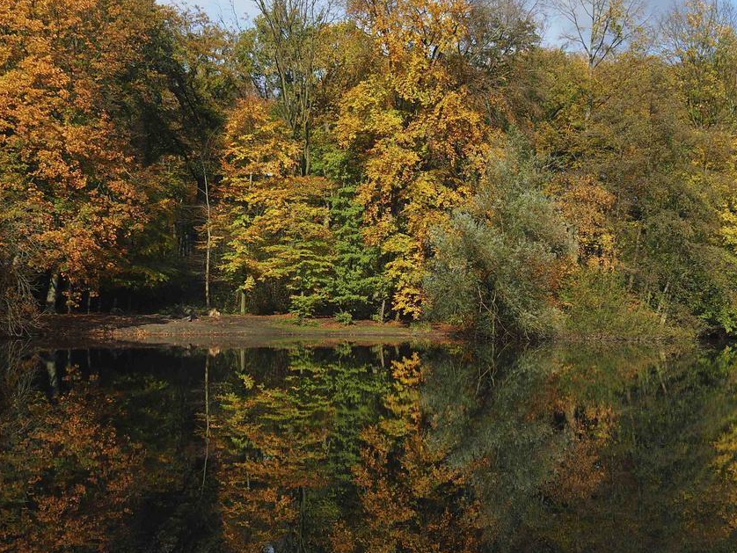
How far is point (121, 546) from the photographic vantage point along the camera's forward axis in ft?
19.4

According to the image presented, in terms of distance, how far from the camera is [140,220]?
31.2 meters

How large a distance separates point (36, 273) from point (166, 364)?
10.6 metres

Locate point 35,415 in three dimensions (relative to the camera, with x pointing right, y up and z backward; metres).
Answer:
(-4.94, -2.09, -11.80)

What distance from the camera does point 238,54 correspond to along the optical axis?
42699 millimetres

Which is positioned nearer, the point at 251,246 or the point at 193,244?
the point at 251,246

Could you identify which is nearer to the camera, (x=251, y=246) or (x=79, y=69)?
(x=79, y=69)

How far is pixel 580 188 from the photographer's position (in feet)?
97.1

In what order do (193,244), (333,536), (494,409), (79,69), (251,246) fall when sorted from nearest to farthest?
1. (333,536)
2. (494,409)
3. (79,69)
4. (251,246)
5. (193,244)

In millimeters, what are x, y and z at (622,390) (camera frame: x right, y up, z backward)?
(5064, -2273, -14968)

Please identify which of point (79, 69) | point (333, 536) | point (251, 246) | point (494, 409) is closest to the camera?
point (333, 536)

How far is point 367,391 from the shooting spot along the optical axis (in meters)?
14.6

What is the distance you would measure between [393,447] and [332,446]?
76 centimetres

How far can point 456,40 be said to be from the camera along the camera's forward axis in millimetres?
31208

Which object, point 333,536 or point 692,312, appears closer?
point 333,536

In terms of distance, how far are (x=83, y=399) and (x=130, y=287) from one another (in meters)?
26.0

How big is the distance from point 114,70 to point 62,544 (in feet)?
92.5

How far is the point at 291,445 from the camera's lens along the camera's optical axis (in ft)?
31.5

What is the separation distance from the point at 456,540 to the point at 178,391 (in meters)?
9.91

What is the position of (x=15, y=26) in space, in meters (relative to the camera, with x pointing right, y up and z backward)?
(-11.99, 8.42, -28.47)

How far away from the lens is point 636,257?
30.0 metres

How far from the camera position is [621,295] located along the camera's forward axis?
98.1 feet

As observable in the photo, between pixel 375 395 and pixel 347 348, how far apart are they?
13039 millimetres
